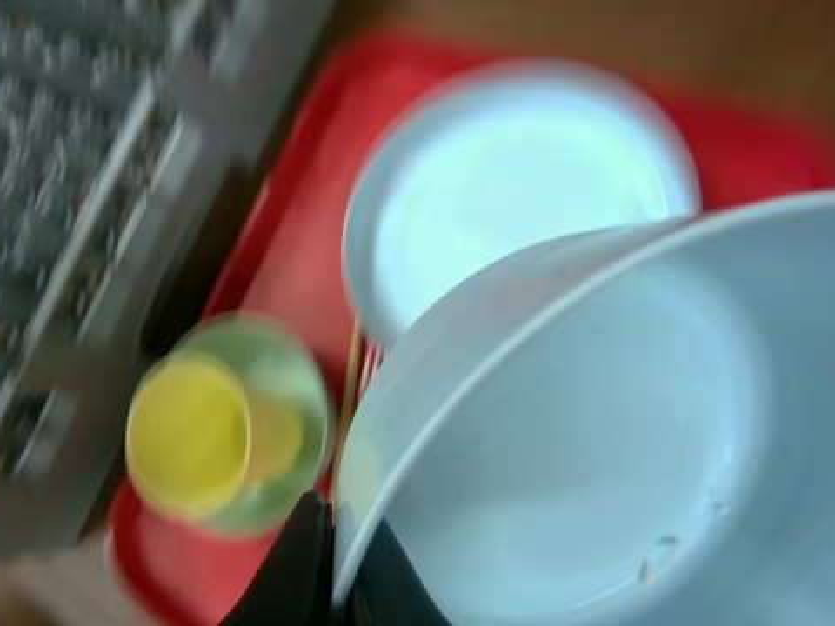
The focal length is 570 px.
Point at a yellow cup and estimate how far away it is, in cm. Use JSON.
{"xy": [214, 433], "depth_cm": 29.0}
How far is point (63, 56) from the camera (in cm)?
48.3
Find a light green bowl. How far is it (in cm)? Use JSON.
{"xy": [258, 350], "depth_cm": 33.0}
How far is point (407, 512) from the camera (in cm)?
13.8
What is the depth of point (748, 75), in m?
0.295
